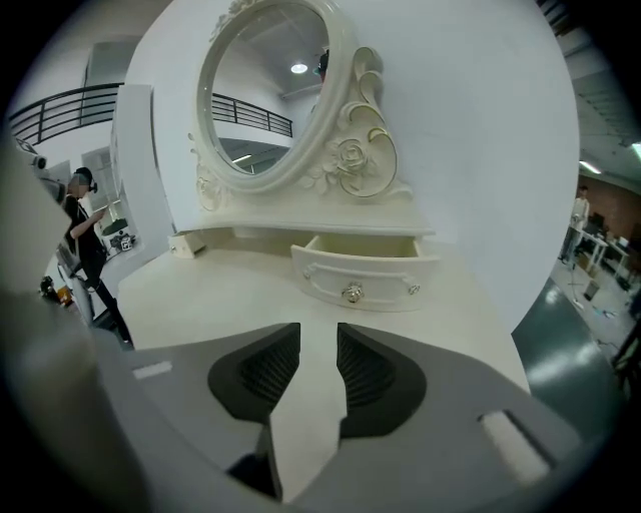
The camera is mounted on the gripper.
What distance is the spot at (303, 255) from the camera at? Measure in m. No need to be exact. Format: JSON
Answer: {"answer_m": 0.18}
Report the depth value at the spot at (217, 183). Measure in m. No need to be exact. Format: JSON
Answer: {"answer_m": 0.42}
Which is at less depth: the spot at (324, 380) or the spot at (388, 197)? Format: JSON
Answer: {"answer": "spot at (324, 380)"}
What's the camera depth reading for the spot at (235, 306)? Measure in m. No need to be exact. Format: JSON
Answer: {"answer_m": 0.21}
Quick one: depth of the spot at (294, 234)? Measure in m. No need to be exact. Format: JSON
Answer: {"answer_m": 0.38}
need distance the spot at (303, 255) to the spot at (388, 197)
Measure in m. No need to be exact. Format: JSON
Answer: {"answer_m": 0.21}
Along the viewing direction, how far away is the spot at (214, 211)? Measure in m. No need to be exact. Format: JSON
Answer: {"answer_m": 0.47}
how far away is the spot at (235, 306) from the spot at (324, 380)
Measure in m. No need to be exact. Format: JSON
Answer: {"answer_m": 0.17}
